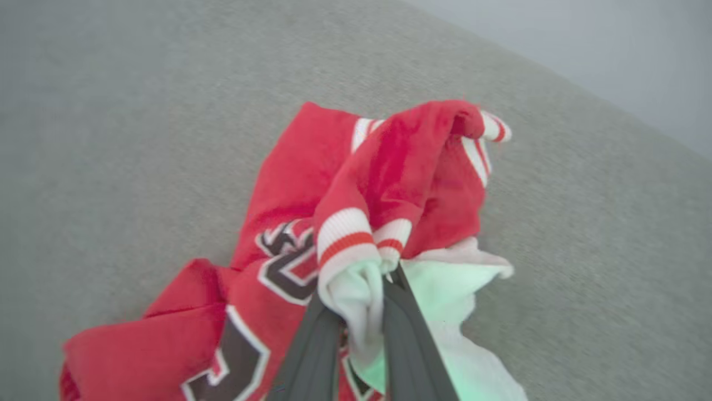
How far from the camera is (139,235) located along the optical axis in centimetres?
18.7

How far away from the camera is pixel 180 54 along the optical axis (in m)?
0.241

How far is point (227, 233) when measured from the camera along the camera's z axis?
18.3cm

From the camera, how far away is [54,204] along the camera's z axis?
0.665ft

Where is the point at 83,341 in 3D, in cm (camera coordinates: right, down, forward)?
(-13.6, 7.1, 13.3)

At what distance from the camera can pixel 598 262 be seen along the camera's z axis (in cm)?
17.5

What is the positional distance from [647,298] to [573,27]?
31.7 centimetres

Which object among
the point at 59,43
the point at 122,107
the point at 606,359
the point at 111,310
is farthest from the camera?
the point at 59,43

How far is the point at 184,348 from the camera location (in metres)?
0.133

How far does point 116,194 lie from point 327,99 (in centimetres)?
17.1

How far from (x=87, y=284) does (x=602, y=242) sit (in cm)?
35.1

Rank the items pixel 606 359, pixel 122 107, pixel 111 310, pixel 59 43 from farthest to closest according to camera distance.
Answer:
pixel 59 43
pixel 122 107
pixel 111 310
pixel 606 359

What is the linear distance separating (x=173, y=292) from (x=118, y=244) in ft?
0.260

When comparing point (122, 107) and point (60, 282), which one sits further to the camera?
point (122, 107)

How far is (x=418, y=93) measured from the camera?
224 millimetres

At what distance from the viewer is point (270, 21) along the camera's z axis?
0.258 metres

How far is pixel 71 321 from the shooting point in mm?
180

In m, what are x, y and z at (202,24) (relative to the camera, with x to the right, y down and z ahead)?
(-0.143, -0.166, 0.257)

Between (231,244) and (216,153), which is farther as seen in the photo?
(216,153)

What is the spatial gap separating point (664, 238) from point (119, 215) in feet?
1.262

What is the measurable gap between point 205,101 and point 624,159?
1.099 ft

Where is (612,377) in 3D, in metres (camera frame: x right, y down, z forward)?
(0.150, 0.103, 0.152)

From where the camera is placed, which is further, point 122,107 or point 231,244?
point 122,107
